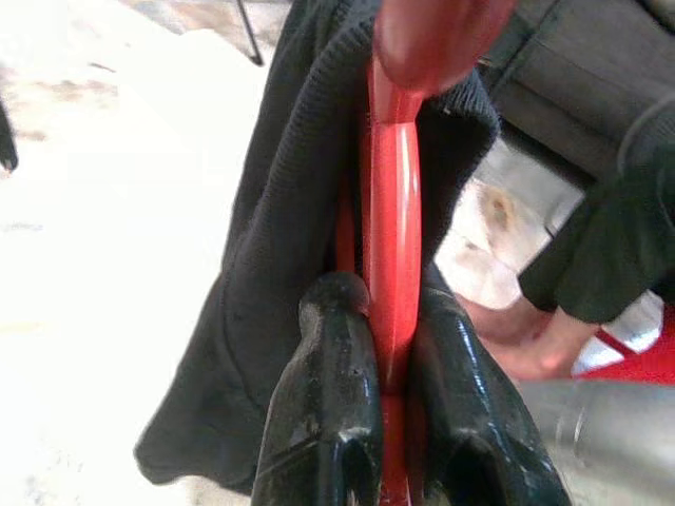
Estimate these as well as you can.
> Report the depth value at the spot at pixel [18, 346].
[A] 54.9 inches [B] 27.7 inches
[B]
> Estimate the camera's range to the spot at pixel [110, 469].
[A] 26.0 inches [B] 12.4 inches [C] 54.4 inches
[A]
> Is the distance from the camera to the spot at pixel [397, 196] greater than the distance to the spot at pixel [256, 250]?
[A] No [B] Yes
[A]
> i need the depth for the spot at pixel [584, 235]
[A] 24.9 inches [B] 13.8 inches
[A]
